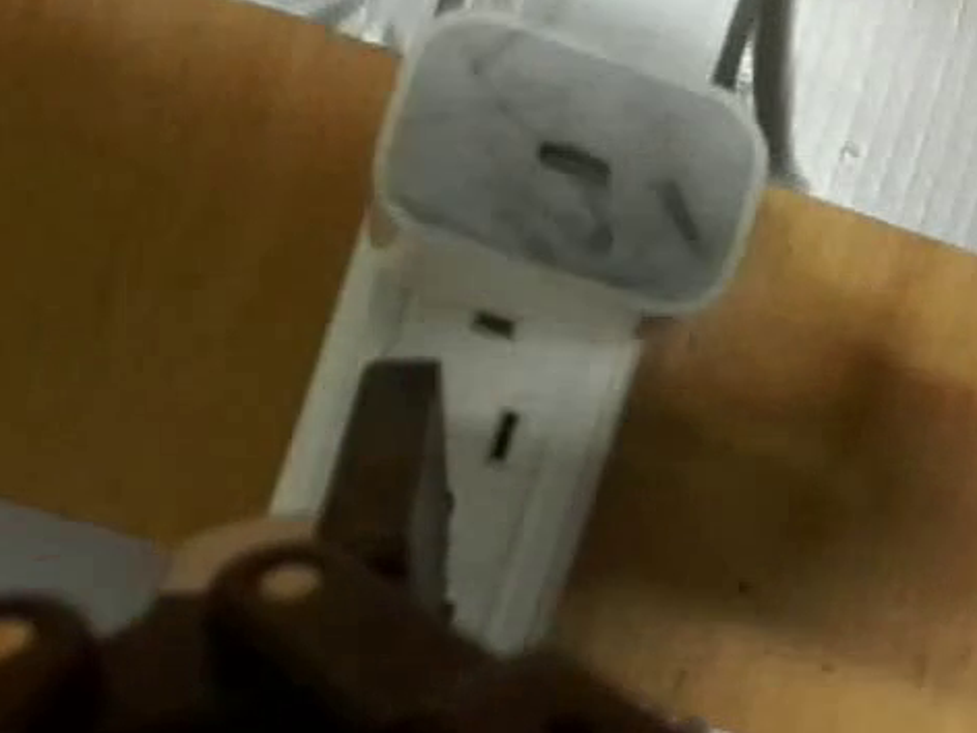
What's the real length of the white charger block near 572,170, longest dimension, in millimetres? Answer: approximately 42 mm
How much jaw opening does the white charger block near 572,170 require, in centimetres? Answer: approximately 2.7 cm
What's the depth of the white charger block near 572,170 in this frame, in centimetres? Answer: approximately 16.8 cm
